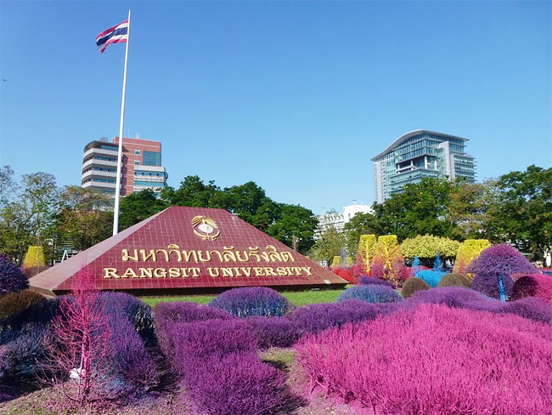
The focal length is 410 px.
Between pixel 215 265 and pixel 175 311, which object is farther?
pixel 215 265

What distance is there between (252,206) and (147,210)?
1082cm

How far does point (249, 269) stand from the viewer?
52.9ft

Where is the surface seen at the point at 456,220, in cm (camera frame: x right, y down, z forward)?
(1845, 135, 4144)

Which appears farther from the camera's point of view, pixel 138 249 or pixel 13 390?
pixel 138 249

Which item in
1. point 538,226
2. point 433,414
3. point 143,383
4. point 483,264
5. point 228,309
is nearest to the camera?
point 433,414

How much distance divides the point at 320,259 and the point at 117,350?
170 ft

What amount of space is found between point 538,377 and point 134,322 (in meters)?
6.24

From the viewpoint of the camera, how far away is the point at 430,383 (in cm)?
358

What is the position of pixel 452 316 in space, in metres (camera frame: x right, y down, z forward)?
(2.95, 1.83, 6.79)

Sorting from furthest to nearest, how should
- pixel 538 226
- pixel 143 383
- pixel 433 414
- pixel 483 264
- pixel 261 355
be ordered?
pixel 538 226 → pixel 483 264 → pixel 261 355 → pixel 143 383 → pixel 433 414

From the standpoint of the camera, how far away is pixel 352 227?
4766 cm

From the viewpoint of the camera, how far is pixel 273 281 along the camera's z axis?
52.1 ft

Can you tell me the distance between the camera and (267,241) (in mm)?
18141

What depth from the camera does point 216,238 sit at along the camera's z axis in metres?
17.2

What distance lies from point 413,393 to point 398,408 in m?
0.23

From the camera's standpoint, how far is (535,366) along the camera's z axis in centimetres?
452

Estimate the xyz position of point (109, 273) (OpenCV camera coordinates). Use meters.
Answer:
(-5.57, 2.21, 13.60)

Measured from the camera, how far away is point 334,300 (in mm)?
13555

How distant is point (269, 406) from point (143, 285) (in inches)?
421

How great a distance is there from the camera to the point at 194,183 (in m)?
41.8

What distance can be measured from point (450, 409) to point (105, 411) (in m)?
3.52

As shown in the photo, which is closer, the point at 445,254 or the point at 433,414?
the point at 433,414
